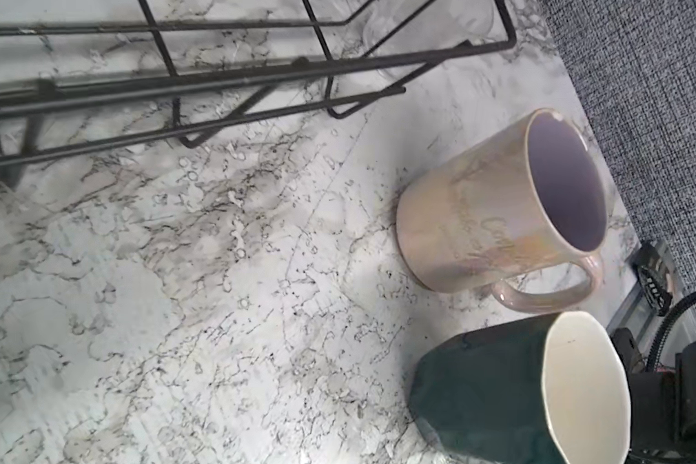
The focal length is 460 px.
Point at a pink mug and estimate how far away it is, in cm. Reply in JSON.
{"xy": [486, 223], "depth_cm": 27.1}
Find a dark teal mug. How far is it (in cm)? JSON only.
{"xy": [499, 402], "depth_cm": 23.6}
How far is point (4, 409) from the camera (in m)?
0.185
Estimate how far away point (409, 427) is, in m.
0.306
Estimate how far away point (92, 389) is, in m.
0.204
